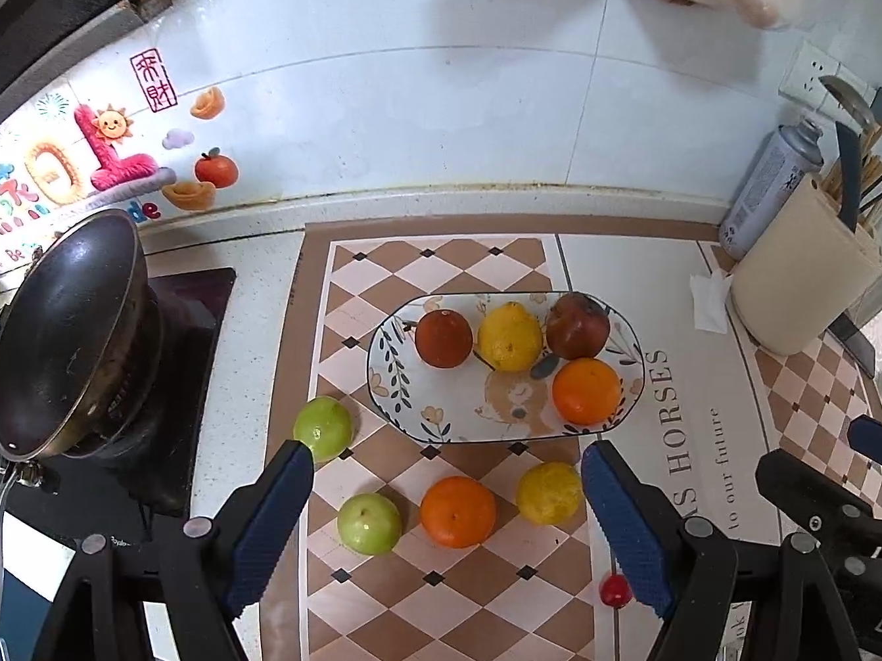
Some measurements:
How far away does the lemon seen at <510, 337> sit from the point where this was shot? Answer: The depth is 35.7 cm.
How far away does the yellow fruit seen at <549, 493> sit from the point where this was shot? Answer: The depth is 29.9 cm.
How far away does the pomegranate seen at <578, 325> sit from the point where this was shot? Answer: The depth is 35.9 cm.
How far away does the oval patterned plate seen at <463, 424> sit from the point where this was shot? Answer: The depth is 37.0 cm.
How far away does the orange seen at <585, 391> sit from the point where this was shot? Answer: The depth is 33.7 cm.
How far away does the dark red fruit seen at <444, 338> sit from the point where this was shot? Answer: The depth is 36.5 cm.
